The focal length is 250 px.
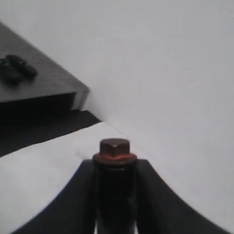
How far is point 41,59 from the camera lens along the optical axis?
0.83 m

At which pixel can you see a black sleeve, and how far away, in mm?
[114,200], 107 mm

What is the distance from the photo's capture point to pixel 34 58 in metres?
0.82

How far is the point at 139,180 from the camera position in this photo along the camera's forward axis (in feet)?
0.32

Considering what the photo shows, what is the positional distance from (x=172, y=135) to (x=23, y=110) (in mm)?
382

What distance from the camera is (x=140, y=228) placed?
4.02 inches

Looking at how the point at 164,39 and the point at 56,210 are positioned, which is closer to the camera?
the point at 56,210

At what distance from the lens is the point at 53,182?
497 mm

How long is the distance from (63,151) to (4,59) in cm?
32.3

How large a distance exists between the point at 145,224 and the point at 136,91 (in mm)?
606

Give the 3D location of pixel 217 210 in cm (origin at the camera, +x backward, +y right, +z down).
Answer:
(-62.6, 24.3, 22.7)

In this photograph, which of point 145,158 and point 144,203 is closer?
point 144,203

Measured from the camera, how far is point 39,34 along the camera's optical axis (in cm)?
85.6

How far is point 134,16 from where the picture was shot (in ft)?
2.11

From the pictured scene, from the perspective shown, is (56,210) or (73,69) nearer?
(56,210)

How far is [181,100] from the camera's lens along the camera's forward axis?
620 mm

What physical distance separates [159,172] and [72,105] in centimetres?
32.1

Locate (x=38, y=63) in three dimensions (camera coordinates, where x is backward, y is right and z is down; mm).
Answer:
(-797, -252, -173)
